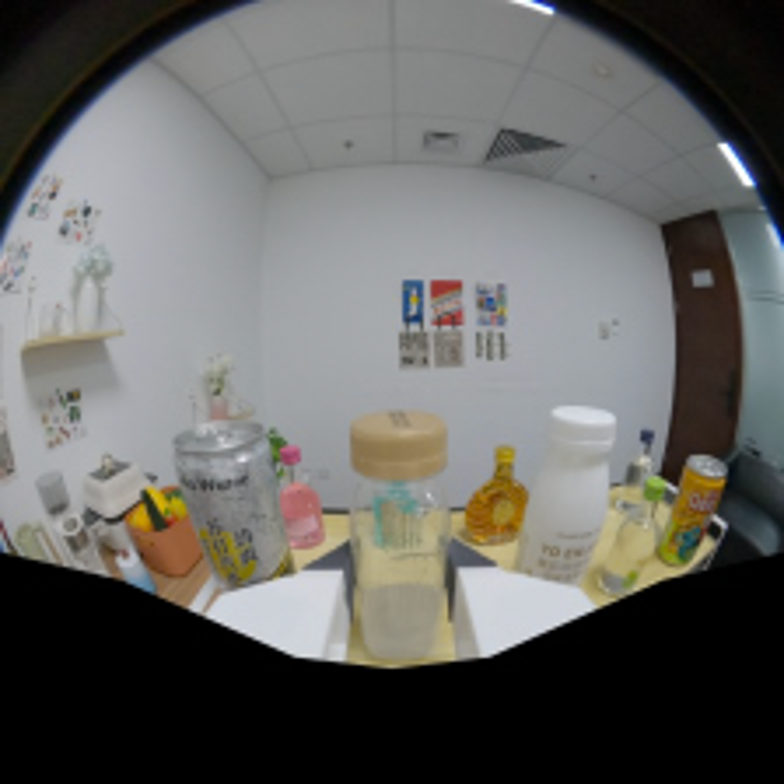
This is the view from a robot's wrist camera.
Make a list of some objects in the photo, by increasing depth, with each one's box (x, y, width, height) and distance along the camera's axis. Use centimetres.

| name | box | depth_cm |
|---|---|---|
| white tissue box | [452, 567, 143, 95] | 6.4 |
| white tissue box | [206, 570, 144, 92] | 6.5 |
| silver beverage can | [175, 420, 119, 168] | 12.0 |
| white plastic bottle | [518, 406, 98, 178] | 13.1 |
| clear bottle with blue cap | [616, 430, 38, 81] | 24.1 |
| amber glass bottle | [466, 444, 62, 102] | 24.8 |
| pink bottle | [280, 444, 46, 106] | 25.0 |
| orange basket | [126, 508, 77, 70] | 48.6 |

